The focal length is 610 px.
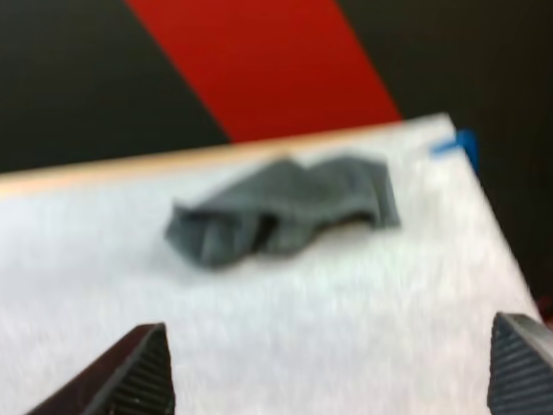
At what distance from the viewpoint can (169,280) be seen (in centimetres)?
57.6

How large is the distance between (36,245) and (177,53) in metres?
0.376

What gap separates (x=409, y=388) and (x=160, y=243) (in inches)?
12.01

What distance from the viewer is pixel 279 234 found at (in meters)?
0.576

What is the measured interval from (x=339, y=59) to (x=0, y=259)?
1.746ft

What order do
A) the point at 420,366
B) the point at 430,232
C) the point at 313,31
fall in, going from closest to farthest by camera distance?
the point at 420,366, the point at 430,232, the point at 313,31

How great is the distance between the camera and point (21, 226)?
69.7 cm

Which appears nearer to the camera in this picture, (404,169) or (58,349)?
(58,349)

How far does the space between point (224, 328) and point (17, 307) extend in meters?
0.209

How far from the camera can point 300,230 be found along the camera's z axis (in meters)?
0.577

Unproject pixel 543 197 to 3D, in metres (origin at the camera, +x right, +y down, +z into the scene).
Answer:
(0.459, -0.016, 1.043)

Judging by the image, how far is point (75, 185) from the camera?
2.468ft

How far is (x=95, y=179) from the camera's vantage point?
75.7 cm

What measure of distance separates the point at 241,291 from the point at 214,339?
59 millimetres

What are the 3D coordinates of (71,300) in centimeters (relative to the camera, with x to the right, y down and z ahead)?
(-19.0, 8.7, 57.5)

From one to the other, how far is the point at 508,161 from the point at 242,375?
705 mm

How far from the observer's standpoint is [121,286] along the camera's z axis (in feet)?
1.904

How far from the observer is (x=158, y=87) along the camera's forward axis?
0.933m

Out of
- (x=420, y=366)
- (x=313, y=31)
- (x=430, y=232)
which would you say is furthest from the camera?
(x=313, y=31)

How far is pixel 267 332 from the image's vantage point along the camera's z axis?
499 millimetres

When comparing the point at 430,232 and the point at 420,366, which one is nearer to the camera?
the point at 420,366

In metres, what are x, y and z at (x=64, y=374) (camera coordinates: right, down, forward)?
(-0.171, 0.135, 0.499)

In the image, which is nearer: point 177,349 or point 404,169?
point 177,349
